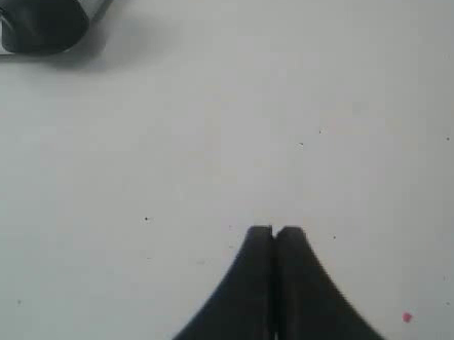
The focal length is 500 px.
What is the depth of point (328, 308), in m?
0.081
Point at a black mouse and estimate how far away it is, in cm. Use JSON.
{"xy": [45, 22], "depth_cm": 38.7}
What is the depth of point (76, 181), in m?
0.322
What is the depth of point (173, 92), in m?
0.377
